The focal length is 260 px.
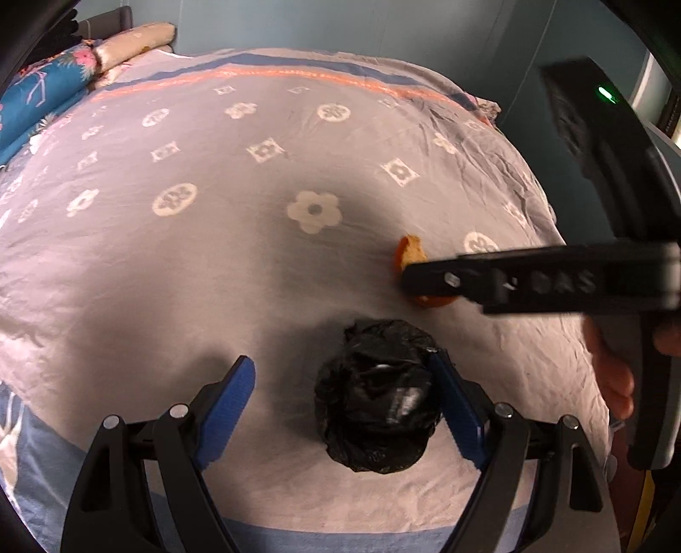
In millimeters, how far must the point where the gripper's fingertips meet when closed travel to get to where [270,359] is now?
41

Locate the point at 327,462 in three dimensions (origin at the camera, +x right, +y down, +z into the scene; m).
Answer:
(-0.007, 0.089, 0.113)

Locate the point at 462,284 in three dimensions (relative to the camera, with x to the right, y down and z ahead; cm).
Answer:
(5.8, -0.2, 11.5)

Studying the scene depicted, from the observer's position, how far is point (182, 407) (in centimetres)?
7.1

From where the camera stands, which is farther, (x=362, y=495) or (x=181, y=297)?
(x=181, y=297)

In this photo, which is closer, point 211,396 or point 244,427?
point 211,396

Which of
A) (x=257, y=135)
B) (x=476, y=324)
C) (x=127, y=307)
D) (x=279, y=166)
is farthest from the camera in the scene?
(x=257, y=135)

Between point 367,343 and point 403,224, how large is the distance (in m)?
0.139

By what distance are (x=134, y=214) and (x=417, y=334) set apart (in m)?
0.254

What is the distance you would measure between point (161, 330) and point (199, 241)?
7.5 cm

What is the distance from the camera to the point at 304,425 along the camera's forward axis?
0.122 metres

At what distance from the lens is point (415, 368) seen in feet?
0.330

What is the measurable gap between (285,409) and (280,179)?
196mm

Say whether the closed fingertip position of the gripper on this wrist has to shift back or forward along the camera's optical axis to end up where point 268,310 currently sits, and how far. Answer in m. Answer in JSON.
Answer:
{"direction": "forward", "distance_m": 0.027}

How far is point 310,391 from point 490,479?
10.5 cm

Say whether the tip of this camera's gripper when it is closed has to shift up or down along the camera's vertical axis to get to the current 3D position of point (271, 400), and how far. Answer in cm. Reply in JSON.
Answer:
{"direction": "down", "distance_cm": 2.4}

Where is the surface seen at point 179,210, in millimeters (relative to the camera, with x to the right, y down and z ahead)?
(-141, -69, 191)

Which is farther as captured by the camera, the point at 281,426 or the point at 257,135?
the point at 257,135

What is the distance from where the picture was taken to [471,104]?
44.3cm

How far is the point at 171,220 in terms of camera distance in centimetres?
18.3

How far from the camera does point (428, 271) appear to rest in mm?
129

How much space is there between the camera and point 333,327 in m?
0.159

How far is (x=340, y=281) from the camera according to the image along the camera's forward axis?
0.179 metres

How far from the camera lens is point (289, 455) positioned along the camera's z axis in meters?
0.111

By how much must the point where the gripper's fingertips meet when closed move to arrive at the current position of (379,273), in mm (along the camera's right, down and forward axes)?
(29, -46, 58)

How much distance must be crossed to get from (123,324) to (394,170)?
11.29 inches

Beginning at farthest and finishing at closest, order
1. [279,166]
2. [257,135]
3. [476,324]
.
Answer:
[257,135]
[279,166]
[476,324]
